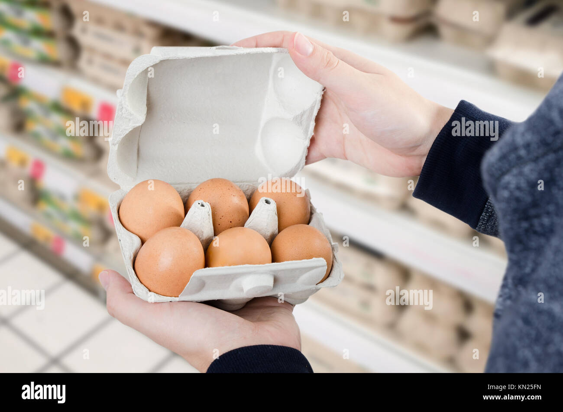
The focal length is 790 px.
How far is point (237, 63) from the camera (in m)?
0.55
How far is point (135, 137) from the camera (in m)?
0.55
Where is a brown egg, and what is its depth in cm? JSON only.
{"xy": [169, 261], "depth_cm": 48.3}
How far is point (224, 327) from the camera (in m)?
0.49
